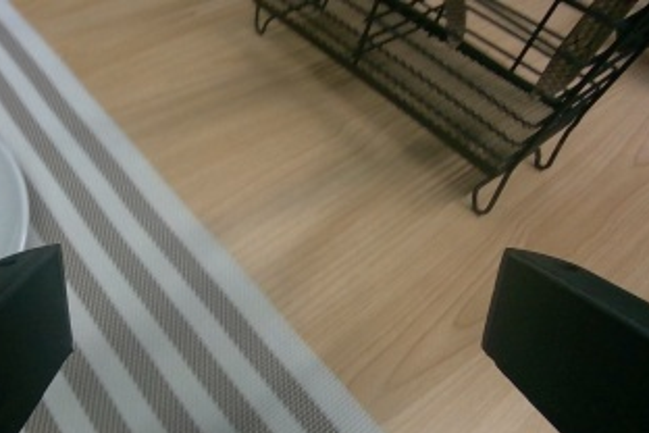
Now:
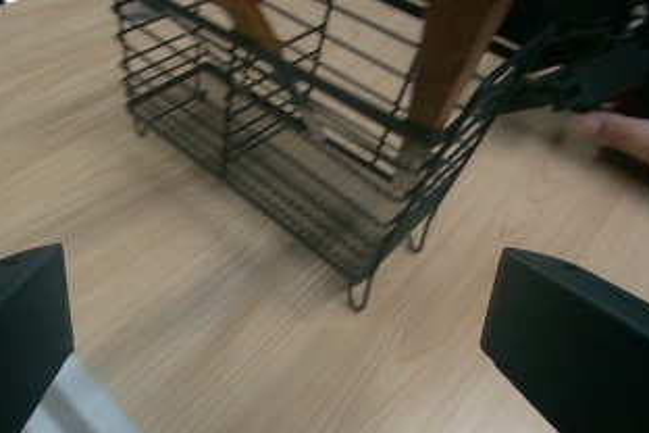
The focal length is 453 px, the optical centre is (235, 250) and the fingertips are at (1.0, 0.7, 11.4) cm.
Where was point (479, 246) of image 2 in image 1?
[609, 173]
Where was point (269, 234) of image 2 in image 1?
[390, 134]
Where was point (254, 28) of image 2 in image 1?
out of view
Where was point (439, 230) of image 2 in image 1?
[569, 151]
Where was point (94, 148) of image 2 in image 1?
[213, 40]
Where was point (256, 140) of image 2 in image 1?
[398, 39]
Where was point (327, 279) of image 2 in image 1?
[448, 183]
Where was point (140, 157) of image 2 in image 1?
[258, 52]
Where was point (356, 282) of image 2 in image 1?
[489, 179]
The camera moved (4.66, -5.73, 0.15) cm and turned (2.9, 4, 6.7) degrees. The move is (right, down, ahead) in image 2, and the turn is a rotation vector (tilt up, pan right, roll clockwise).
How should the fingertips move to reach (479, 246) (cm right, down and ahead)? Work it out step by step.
In image 1: (609, 173)
Lens distortion: small
With the camera's turn undone = (609, 173) rotated by (-2.9, -4, -6.7) degrees = (546, 161)
Parallax in y = 161 - 246 = -85 px
Pixels from centre = 161 - 250 = -89 px
Depth = (focal length * move down - pixels from centre * move ahead) / parallax = (453 * (-5.73) - (-89) * 0.15) / (-85) = (-2595.69 - (-13.35)) / (-85) = -2582.34 / (-85) = 30.4 cm
Right of the camera: about 16.5 cm
Down from the camera: about -0.2 cm
From the fingertips = (right, down, depth) - fingertips = (16.5, -0.2, 30.4) - (1.0, 0.7, 11.4) = (15.5, -0.9, 19.0) cm
Between the fingers? no
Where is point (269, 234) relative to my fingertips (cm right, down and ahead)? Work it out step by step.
In image 1: (390, 134)
Lens distortion: small
With the camera's turn undone = (390, 134) rotated by (-2.9, -4, -6.7) degrees = (341, 145)
Parallax in y = 145 - 234 = -89 px
Pixels from centre = 145 - 250 = -105 px
Depth = (focal length * move down - pixels from centre * move ahead) / parallax = (453 * (-5.73) - (-105) * 0.15) / (-89) = (-2595.69 - (-15.75)) / (-89) = -2579.94 / (-89) = 29.0 cm
Right of the camera = (x - centre x) * depth / focal length = (269 - 235) * 29.0 / 453 = 2.2 cm
Down from the camera = (y - centre y) * depth / focal length = (234 - 250) * 29.0 / 453 = -1.0 cm
From the fingertips = (right, down, depth) - fingertips = (2.2, -1.0, 29.0) - (1.0, 0.7, 11.4) = (1.2, -1.7, 17.6) cm
Between the fingers? no
